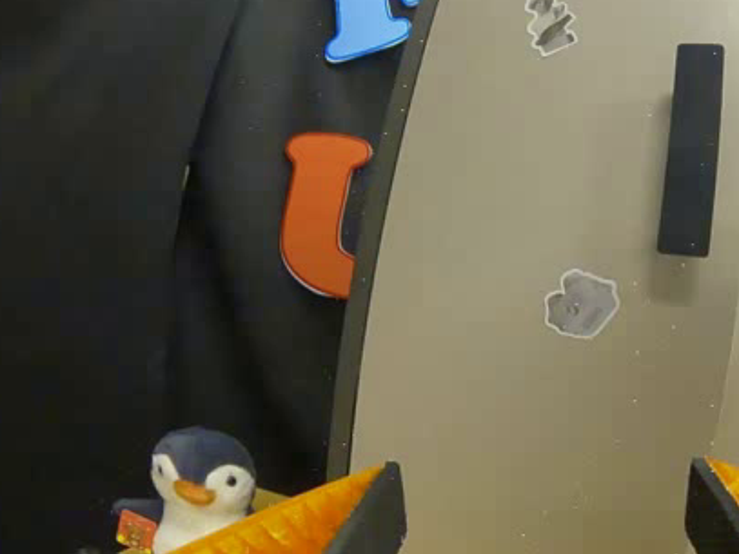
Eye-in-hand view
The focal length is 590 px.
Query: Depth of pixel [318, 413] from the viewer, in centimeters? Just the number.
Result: 101.7
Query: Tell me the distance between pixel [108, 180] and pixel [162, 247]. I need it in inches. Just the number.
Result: 7.2
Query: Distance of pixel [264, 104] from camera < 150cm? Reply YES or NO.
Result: YES
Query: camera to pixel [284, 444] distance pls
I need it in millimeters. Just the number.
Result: 1033
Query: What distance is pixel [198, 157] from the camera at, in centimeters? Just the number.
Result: 105.1
